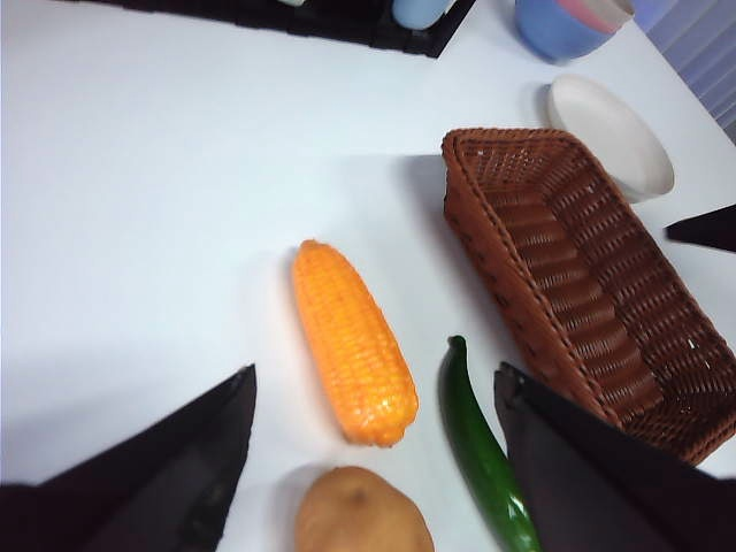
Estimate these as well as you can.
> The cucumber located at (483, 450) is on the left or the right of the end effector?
right
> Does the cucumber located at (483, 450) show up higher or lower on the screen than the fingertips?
lower
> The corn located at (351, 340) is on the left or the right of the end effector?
left
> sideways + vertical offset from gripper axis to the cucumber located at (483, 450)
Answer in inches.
right 2.5, then down 5.3
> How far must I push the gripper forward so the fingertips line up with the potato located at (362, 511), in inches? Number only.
2.5
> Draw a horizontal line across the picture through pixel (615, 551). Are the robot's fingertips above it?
yes
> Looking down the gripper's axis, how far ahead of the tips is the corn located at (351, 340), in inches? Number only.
5.3
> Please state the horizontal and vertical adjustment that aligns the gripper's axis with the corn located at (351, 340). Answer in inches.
left 0.5, then down 2.3
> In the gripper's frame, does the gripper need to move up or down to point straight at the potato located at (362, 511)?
down
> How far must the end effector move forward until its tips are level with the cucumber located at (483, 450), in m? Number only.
0.141
